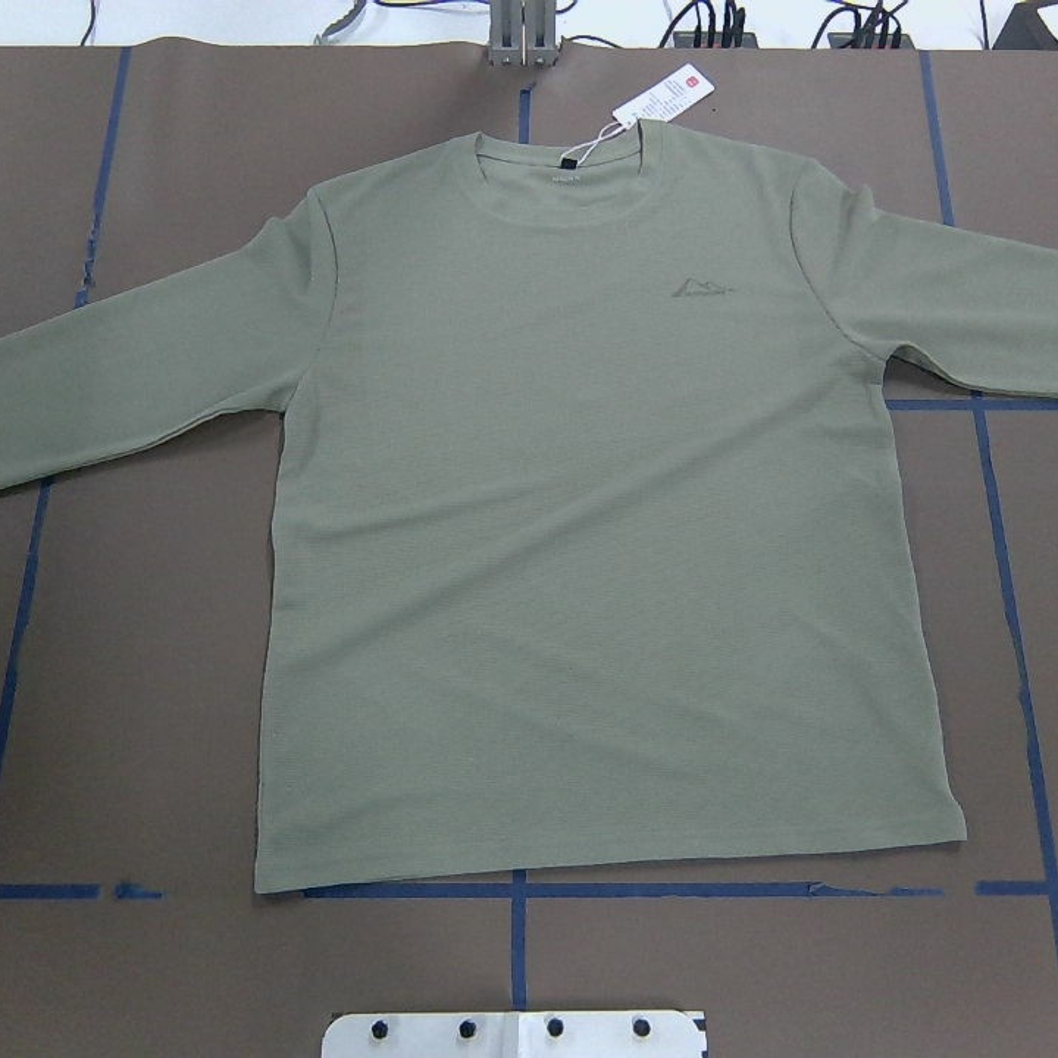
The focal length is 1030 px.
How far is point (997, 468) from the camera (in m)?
0.89
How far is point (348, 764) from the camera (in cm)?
78.8
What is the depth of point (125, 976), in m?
0.73
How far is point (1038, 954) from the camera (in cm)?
74.3
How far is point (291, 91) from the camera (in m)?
1.02
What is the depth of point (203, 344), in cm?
91.8
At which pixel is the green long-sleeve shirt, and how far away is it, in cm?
(591, 554), 85.4 cm
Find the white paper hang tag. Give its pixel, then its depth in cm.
(681, 91), 102.4 cm
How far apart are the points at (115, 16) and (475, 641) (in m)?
0.90
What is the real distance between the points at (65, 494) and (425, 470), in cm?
30.1
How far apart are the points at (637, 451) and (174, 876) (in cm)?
49.4
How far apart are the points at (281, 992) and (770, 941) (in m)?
0.35
